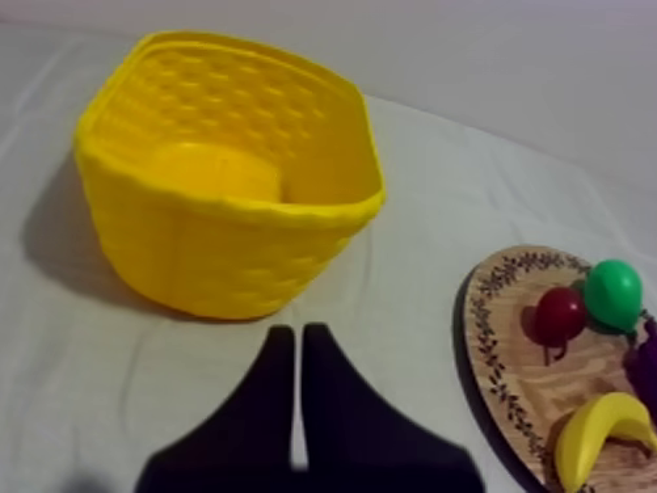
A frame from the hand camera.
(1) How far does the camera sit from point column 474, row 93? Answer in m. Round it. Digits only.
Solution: 0.70
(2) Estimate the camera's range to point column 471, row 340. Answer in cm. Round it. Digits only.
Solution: 39
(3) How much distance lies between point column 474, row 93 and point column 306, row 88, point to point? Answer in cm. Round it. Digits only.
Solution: 36
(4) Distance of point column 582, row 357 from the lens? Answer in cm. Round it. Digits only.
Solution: 44
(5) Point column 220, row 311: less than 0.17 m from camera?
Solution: no
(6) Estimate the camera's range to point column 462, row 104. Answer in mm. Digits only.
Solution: 713
